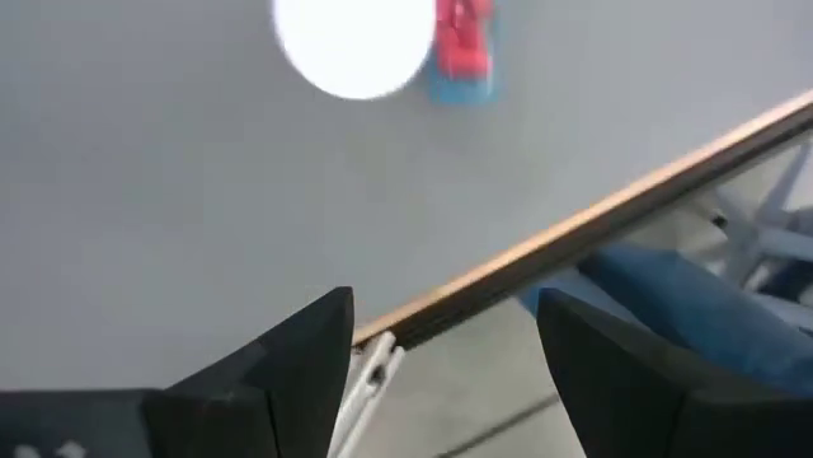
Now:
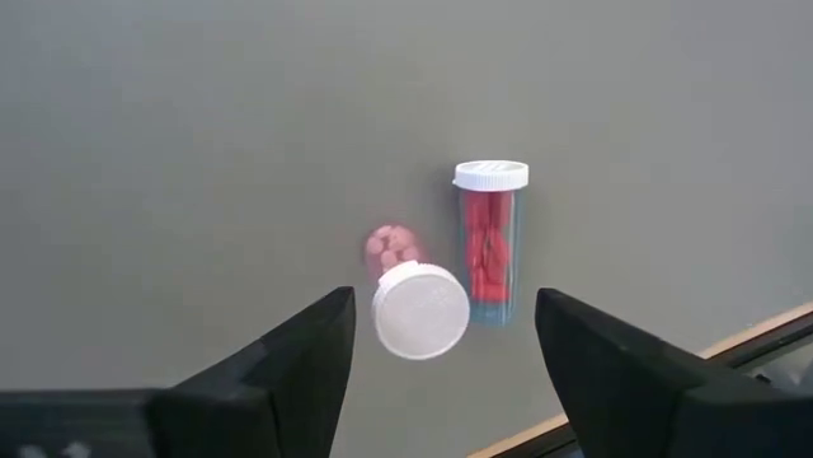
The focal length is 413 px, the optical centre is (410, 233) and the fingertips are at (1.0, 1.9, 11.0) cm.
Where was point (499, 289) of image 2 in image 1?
[476, 53]
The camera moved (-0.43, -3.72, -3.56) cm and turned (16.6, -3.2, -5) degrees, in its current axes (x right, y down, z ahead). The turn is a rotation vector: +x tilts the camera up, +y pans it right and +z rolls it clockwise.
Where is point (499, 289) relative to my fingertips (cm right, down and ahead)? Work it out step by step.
Match in image 1: (476, 53)
Lens distortion: small
Corrected for the turn = (476, 53) rotated by (-16.6, 3.2, 5) degrees = (504, 188)
Shift in y = 188 - 289 = -101 px
Pixels from centre = 188 - 233 = -45 px
Depth = (focal length * move down - pixels from centre * move ahead) / shift = (413 * (-3.72) - (-45) * (-3.56)) / (-101) = (-1536.36 - 160.2) / (-101) = -1696.56 / (-101) = 16.8 cm
Right of the camera = (x - centre x) * depth / focal length = (499 - 410) * 16.8 / 413 = 3.6 cm
Down from the camera = (y - centre y) * depth / focal length = (289 - 233) * 16.8 / 413 = 2.3 cm
Offset = (right, down, depth) - fingertips = (3.6, 2.3, 16.8) - (1.0, 1.9, 11.0) = (2.6, 0.4, 5.8) cm
If I closed now, would that point be between the fingertips? no
